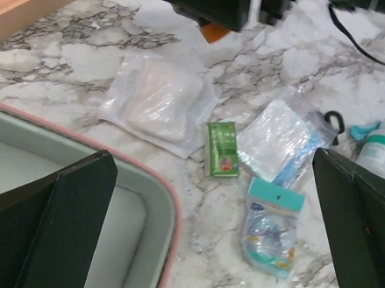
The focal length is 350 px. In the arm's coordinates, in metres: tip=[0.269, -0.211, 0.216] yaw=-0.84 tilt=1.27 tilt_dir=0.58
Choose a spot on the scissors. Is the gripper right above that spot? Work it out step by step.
Scissors: pixel (334, 123)
Where the gripper would land: (125, 202)
Error right in the image: about 0.265 m
Error up in the image: about 0.116 m
Image right, in the arm's axes = (cos(yaw), sin(yaw)) = (cos(-0.84), sin(-0.84)) = (0.667, -0.745)
Image up, in the arm's axes = (-sin(yaw), cos(yaw)) = (0.745, 0.667)
Move = error right * image right + error up * image up = 0.265 * (0.667, -0.745) + 0.116 * (0.745, 0.667) = (0.263, -0.120) m
New position = tip + move = (0.269, -0.211) + (0.263, -0.120) = (0.532, -0.331) m
Length of the move = sqrt(0.263^2 + (-0.120)^2) = 0.289 m
Lined up (within 0.02 m)? 0.289 >= 0.02, so no
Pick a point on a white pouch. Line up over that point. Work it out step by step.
White pouch: pixel (158, 101)
Where the gripper would land: (125, 202)
Error right in the image: about 0.017 m
Error up in the image: about 0.095 m
Image right, in the arm's axes = (cos(yaw), sin(yaw)) = (cos(-0.84), sin(-0.84)) = (0.667, -0.745)
Image up, in the arm's axes = (-sin(yaw), cos(yaw)) = (0.745, 0.667)
Move = error right * image right + error up * image up = 0.017 * (0.667, -0.745) + 0.095 * (0.745, 0.667) = (0.082, 0.051) m
New position = tip + move = (0.269, -0.211) + (0.082, 0.051) = (0.351, -0.160) m
Length of the move = sqrt(0.082^2 + 0.051^2) = 0.097 m
Already lined up (within 0.02 m)? 0.097 >= 0.02, so no
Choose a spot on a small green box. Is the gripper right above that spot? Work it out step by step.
Small green box: pixel (223, 149)
Where the gripper would land: (125, 202)
Error right in the image: about 0.089 m
Error up in the image: about 0.056 m
Image right, in the arm's axes = (cos(yaw), sin(yaw)) = (cos(-0.84), sin(-0.84)) = (0.667, -0.745)
Image up, in the arm's axes = (-sin(yaw), cos(yaw)) = (0.745, 0.667)
Move = error right * image right + error up * image up = 0.089 * (0.667, -0.745) + 0.056 * (0.745, 0.667) = (0.101, -0.029) m
New position = tip + move = (0.269, -0.211) + (0.101, -0.029) = (0.370, -0.240) m
Length of the move = sqrt(0.101^2 + (-0.029)^2) = 0.105 m
Lined up (within 0.02 m)? 0.105 >= 0.02, so no
